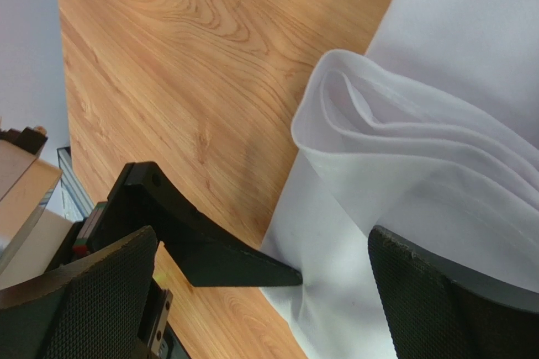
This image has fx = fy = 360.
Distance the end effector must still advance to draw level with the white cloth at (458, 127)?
1.9 cm
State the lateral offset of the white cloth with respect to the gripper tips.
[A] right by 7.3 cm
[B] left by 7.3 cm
A
